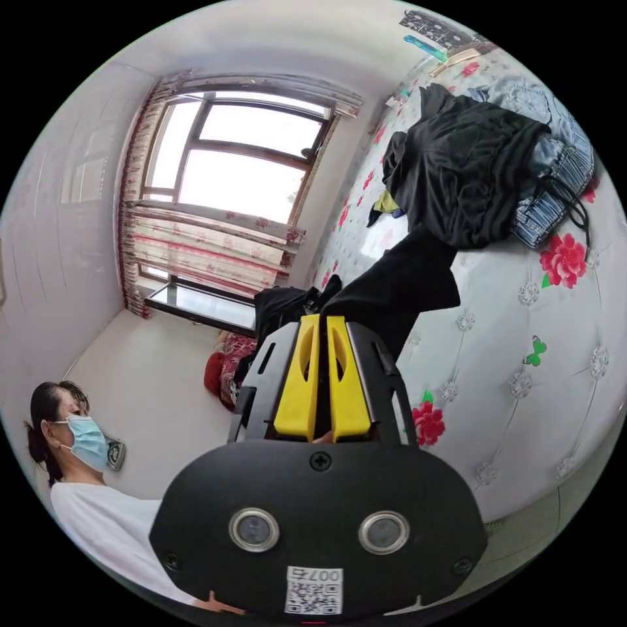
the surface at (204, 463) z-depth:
0.041 m.
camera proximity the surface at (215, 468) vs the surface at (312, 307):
The surface at (215, 468).
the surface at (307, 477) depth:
0.040 m.
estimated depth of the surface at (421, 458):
0.042 m.
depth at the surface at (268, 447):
0.048 m.
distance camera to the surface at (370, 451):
0.046 m.
